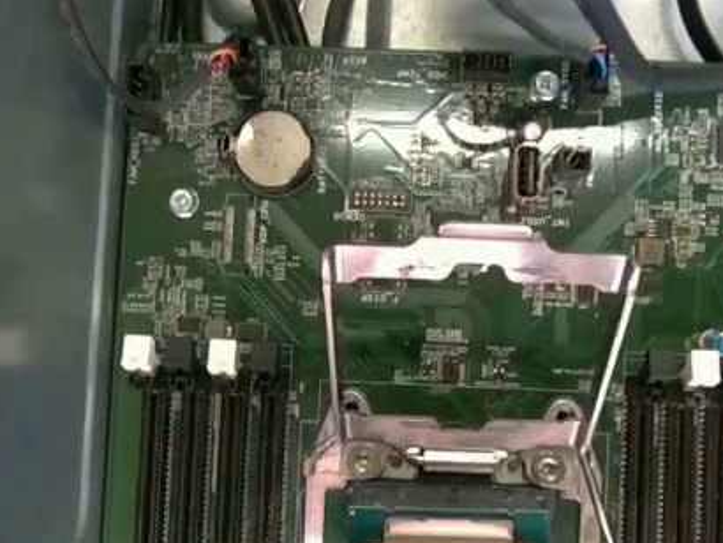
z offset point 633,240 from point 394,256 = 5 cm
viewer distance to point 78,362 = 17 cm
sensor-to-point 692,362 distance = 16 cm
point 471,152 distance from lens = 19 cm
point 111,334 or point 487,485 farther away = point 111,334
